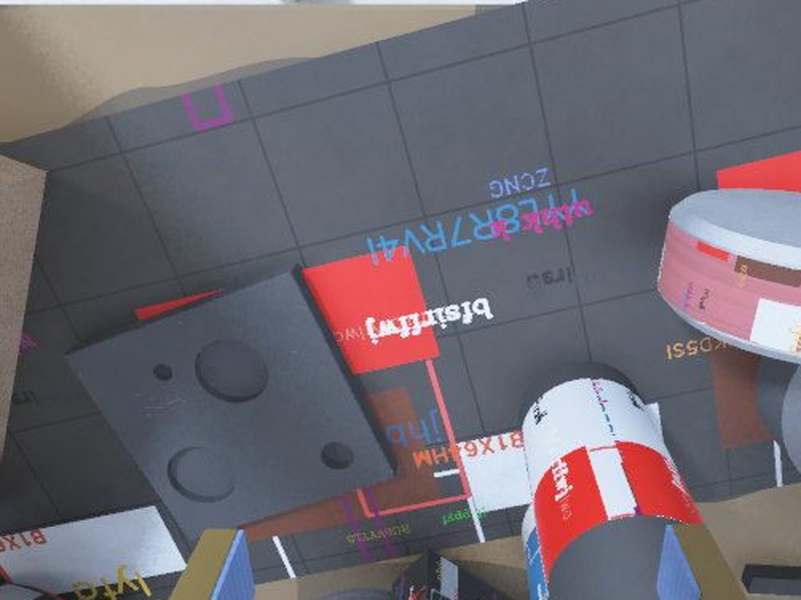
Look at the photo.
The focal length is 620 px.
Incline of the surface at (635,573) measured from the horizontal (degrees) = 64 degrees
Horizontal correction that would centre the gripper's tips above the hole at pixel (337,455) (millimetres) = 88 mm
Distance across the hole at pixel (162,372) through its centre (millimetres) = 8 mm
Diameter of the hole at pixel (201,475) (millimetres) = 32 mm
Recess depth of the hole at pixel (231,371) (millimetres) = 5 mm
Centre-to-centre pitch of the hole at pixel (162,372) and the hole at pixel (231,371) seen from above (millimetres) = 30 mm
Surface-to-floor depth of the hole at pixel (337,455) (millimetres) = 6 mm
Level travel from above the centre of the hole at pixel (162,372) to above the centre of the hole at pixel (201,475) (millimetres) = 55 mm
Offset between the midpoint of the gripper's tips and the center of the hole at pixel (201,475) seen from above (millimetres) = 142 mm
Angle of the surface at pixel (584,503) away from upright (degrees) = 0 degrees
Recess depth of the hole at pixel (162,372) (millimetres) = 4 mm
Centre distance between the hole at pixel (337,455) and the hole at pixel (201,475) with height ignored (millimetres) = 64 mm
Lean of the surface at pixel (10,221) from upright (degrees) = 0 degrees
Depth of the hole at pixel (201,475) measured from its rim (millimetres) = 4 mm
